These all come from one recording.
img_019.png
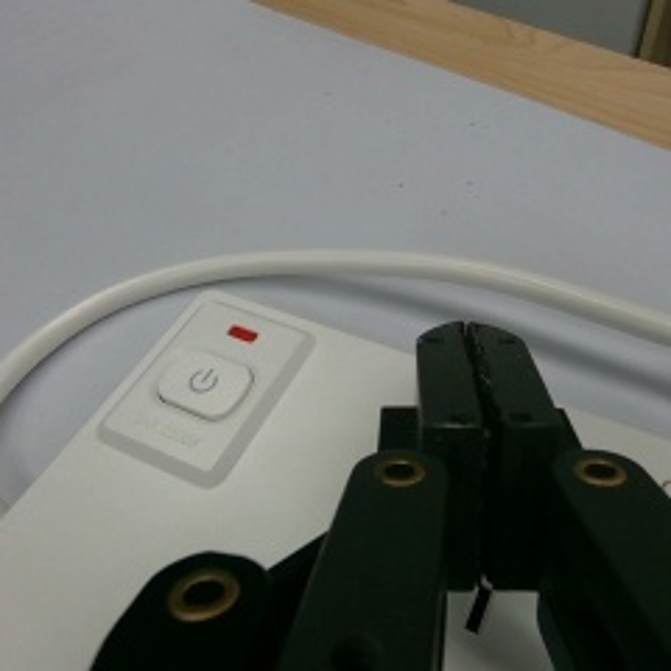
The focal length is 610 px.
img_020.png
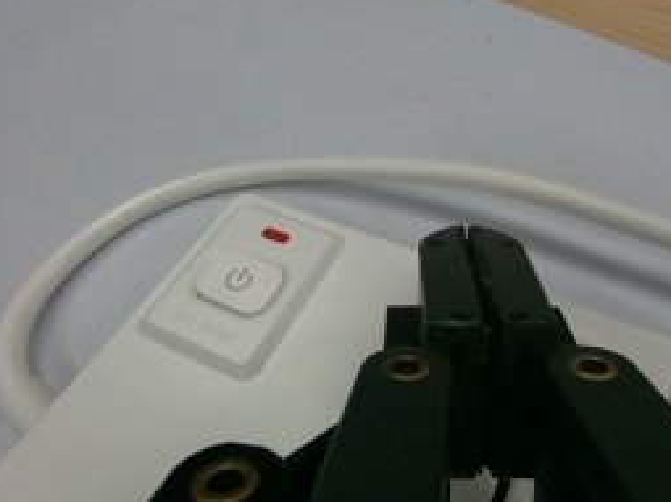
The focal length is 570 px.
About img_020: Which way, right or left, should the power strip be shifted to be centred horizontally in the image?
Right.
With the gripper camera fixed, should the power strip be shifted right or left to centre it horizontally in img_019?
Right.
